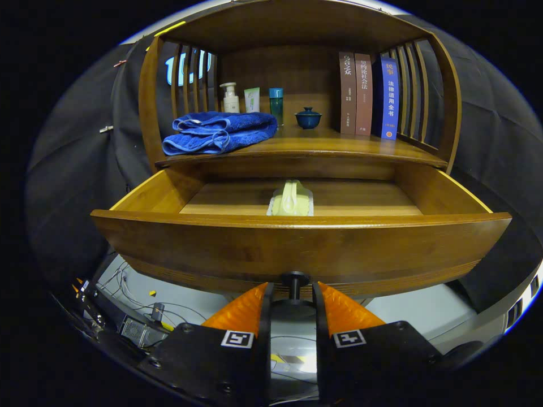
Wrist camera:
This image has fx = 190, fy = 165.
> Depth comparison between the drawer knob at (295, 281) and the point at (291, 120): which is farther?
point at (291, 120)
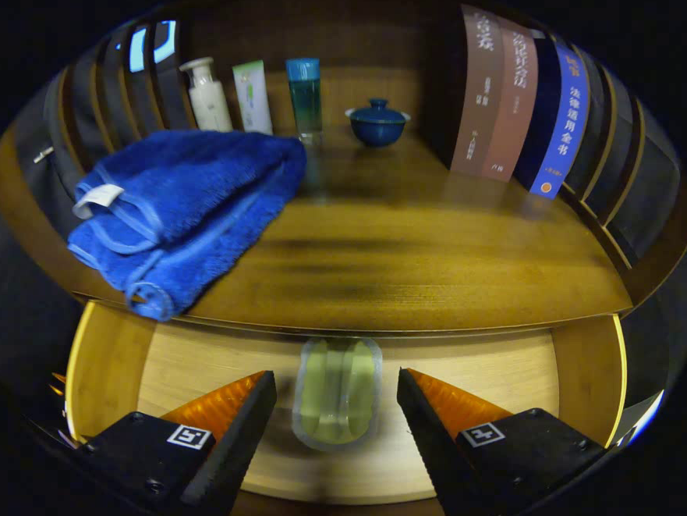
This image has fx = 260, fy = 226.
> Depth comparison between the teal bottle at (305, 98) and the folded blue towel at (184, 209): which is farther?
teal bottle
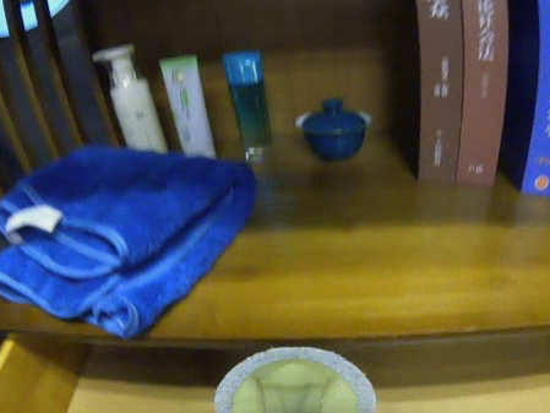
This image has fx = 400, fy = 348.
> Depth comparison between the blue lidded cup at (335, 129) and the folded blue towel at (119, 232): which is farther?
blue lidded cup
